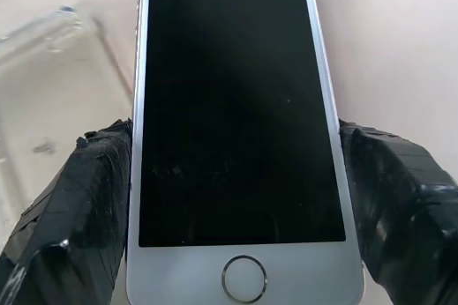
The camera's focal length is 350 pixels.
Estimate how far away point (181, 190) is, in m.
0.088
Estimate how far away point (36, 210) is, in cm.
6.1
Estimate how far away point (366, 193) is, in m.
0.079
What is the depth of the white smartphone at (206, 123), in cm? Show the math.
Physical size ≈ 5.5 cm
Opposite edges: (133, 125), (338, 121)
Size in pixels = √((338 - 133)² + (125 - 121)²) = 205 px
Depth = focal length × physical size / size in pixels = 350 × 5.5 / 205 = 9.4 cm
